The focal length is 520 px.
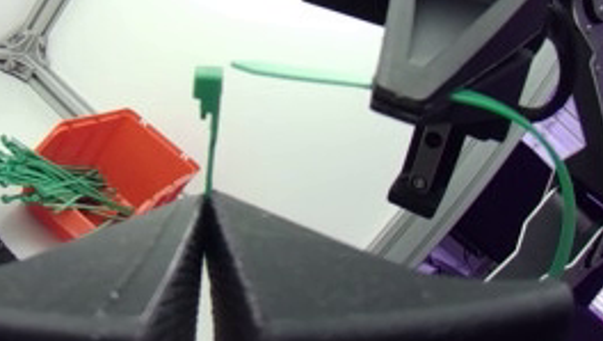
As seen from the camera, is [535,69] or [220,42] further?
[220,42]

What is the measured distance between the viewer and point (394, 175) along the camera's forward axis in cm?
80.0

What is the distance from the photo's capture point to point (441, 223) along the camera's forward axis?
0.767 metres

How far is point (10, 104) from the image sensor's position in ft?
2.400

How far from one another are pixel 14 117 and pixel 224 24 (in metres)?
0.368

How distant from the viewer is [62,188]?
1.764ft

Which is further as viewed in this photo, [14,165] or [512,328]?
[14,165]

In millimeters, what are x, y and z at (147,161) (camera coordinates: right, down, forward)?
(-222, -10, 728)

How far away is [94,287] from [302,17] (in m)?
0.765

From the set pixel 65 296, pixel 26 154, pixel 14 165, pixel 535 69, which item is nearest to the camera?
pixel 65 296

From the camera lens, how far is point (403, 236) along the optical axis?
785mm

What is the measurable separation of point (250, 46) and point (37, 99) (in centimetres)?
38.4

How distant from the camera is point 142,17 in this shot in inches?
32.04

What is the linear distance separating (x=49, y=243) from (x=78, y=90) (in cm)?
39.8

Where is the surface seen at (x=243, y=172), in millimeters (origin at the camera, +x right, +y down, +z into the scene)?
(-93, 4, 836)

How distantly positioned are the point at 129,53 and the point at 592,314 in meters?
1.030

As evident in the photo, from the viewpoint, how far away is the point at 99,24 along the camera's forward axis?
82.8 cm

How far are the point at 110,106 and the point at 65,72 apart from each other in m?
0.114

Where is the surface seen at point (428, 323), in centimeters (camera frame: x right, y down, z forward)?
(1.2, 1.4, 4.6)

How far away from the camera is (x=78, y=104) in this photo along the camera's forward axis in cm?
83.6

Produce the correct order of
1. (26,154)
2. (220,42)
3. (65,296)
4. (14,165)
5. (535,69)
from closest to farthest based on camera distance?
(65,296)
(14,165)
(26,154)
(535,69)
(220,42)

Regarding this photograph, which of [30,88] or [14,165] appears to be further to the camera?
[30,88]

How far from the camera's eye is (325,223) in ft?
2.726
